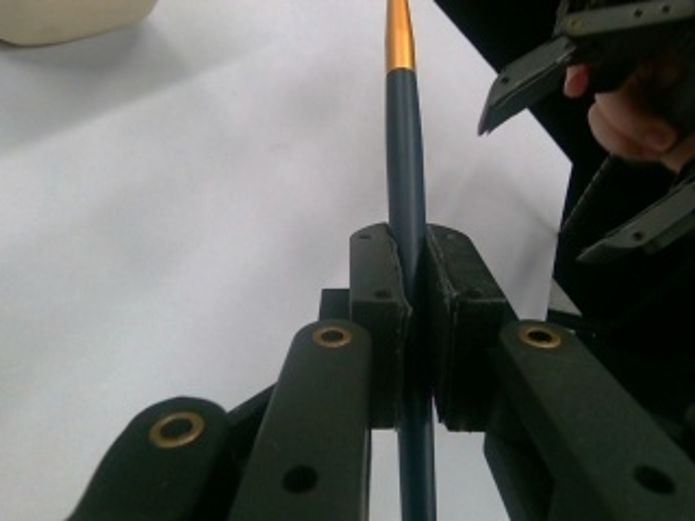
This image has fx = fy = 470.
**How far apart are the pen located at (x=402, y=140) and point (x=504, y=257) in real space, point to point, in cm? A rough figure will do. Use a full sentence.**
Going straight from the pen located at (x=402, y=140) to point (x=504, y=257) covers 24 cm.

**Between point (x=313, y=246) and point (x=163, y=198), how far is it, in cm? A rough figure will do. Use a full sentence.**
Point (x=313, y=246) lies at a distance from point (x=163, y=198) of about 7 cm.

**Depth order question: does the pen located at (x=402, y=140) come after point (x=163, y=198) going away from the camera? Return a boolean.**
false

